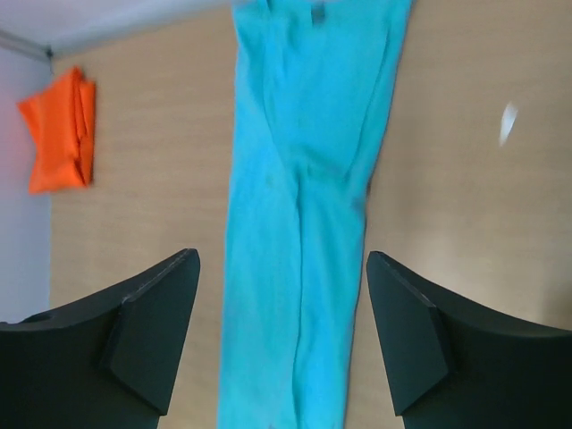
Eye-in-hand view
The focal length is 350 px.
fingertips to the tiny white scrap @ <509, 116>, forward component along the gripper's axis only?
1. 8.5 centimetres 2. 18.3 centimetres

2. 18.3 centimetres

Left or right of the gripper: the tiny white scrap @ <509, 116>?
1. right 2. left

1. right

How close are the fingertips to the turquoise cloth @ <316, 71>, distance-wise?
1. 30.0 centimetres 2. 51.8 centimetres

1. 30.0 centimetres

